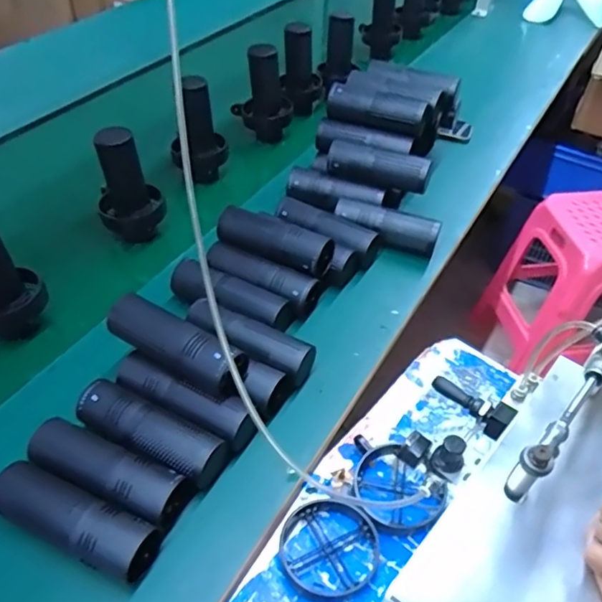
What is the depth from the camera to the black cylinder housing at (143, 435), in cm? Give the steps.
Edge pixels: (82, 393), (221, 471)
Real span across the view ≈ 17.0 cm
Apparent span = √((221 − 82)² + (471 − 393)²) = 159 px
Focal length ≈ 550 px
Distance from the camera = focal length × real span ÷ apparent span = 550 × 17.0 ÷ 159 = 58.8 cm
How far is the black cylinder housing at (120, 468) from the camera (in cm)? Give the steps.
Edge pixels: (33, 433), (183, 509)
Real span across the view ≈ 16.8 cm
Apparent span = √((183 − 33)² + (509 − 433)²) = 168 px
Distance from the camera = focal length × real span ÷ apparent span = 550 × 16.8 ÷ 168 = 55.0 cm
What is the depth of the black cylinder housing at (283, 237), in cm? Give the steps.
Edge pixels: (219, 218), (330, 261)
Real span across the view ≈ 16.5 cm
Apparent span = √((330 − 219)² + (261 − 218)²) = 119 px
Distance from the camera = focal length × real span ÷ apparent span = 550 × 16.5 ÷ 119 = 76.3 cm
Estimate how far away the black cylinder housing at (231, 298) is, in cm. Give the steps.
Edge pixels: (172, 273), (290, 324)
Real span across the view ≈ 17.1 cm
Apparent span = √((290 − 172)² + (324 − 273)²) = 129 px
Distance from the camera = focal length × real span ÷ apparent span = 550 × 17.1 ÷ 129 = 72.9 cm
